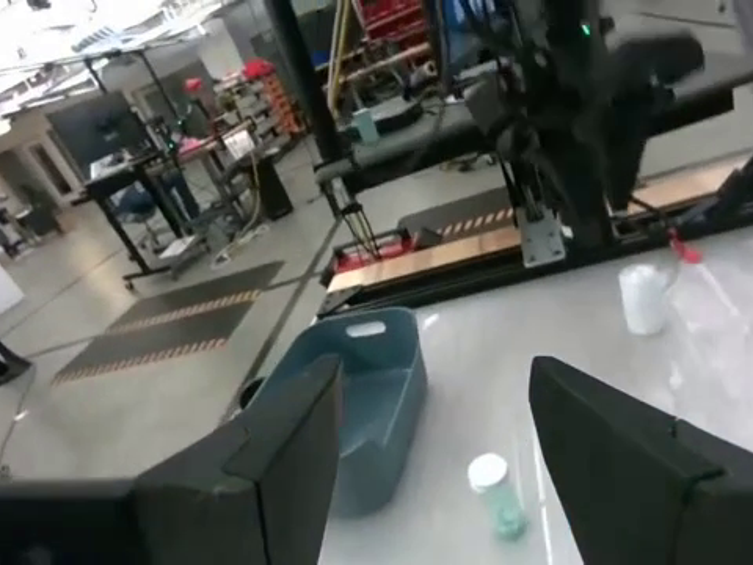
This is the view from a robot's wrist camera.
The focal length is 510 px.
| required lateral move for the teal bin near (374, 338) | left |
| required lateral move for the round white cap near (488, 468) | right |
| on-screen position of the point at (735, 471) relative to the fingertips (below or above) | below |
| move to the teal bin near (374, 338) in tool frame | 0.032 m to the left; 0.184 m down; 0.402 m forward |
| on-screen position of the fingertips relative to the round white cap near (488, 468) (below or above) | above |
